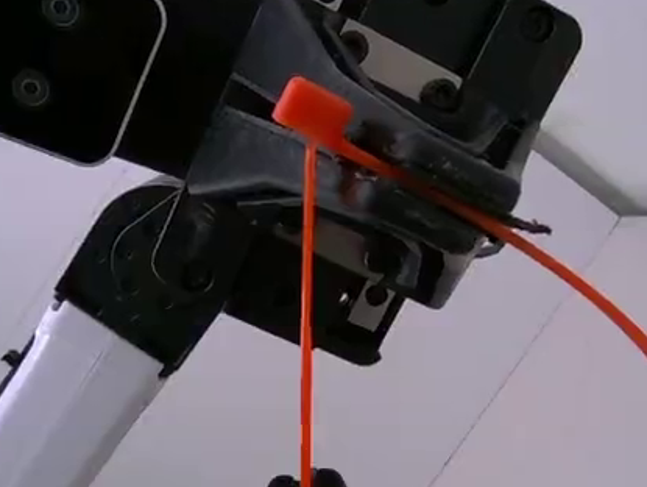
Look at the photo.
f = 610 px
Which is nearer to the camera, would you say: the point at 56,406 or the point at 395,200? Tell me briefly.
Going with the point at 395,200.

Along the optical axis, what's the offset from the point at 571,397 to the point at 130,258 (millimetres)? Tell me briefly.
Something like -496 millimetres.

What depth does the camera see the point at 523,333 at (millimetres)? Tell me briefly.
Maybe 876 millimetres.

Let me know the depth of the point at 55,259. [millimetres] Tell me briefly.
796 millimetres.

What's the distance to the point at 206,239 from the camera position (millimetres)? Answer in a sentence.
The point at 206,239 sits about 144 millimetres away.

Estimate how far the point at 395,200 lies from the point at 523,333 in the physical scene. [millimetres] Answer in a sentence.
They're about 860 millimetres apart.

